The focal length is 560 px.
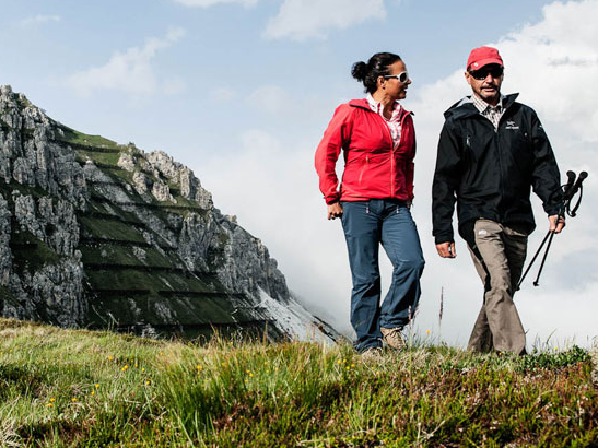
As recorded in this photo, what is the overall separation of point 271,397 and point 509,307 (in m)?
4.58

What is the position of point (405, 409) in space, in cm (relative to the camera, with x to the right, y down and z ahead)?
(70, 125, 390)

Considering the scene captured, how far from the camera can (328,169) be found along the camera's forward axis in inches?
315

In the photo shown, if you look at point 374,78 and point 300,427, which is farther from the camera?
point 374,78

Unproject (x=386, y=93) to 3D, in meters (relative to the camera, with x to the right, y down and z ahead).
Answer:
(1.20, -1.83, 8.04)

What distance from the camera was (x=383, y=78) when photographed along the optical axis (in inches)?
317

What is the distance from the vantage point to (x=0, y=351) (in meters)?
10.6

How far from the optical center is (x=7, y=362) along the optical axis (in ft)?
27.8

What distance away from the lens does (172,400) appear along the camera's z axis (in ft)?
14.1

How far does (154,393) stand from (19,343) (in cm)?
993

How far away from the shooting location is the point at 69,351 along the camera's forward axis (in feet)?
36.3

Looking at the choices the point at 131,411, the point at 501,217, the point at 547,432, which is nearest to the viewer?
the point at 547,432

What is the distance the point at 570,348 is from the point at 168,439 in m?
5.59

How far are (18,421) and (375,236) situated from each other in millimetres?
5092

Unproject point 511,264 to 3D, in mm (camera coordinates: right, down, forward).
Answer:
(2879, 561, 8102)

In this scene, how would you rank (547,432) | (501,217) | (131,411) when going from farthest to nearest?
(501,217), (131,411), (547,432)

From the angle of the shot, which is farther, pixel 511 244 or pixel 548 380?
pixel 511 244

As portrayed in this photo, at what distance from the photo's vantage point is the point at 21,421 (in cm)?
444

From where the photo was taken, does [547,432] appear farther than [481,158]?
No

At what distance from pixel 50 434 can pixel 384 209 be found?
5206mm

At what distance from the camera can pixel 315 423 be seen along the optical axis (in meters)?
3.80

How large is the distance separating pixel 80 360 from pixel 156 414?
6.05 metres

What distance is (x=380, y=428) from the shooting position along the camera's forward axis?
11.9 ft
